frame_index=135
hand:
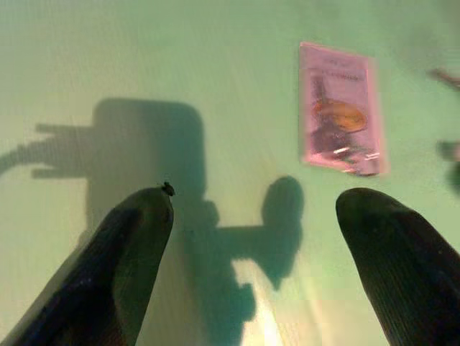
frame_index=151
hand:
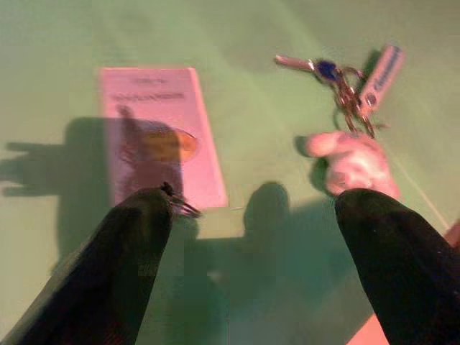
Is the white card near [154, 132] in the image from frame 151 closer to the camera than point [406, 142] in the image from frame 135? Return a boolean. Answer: True
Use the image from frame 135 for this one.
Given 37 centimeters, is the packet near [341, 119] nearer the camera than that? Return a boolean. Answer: True
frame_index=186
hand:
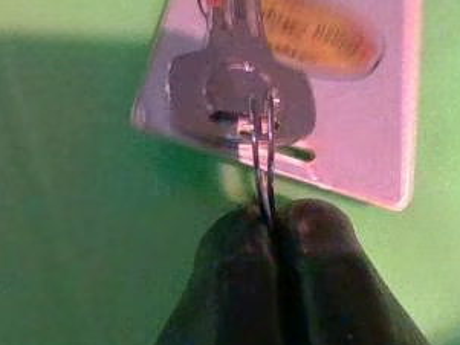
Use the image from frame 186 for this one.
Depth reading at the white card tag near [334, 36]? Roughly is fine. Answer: 13 centimeters
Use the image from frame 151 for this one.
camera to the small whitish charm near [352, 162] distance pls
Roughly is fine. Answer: 15 centimeters
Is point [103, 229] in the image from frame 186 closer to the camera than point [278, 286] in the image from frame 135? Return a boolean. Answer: True
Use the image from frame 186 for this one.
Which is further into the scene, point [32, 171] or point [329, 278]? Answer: Point [32, 171]
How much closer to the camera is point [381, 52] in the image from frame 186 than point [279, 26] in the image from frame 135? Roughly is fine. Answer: 5 centimeters
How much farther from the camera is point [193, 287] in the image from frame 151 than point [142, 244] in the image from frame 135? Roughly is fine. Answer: 5 centimeters
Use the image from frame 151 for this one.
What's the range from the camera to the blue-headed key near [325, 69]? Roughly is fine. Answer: 19 centimeters
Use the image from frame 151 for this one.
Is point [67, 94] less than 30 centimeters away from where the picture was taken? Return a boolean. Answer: True
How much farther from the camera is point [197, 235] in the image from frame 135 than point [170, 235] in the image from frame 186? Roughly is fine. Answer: 2 centimeters
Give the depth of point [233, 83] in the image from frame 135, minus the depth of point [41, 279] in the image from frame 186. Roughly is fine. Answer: 5 centimeters
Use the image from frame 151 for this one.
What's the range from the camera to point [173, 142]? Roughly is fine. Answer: 14 centimeters
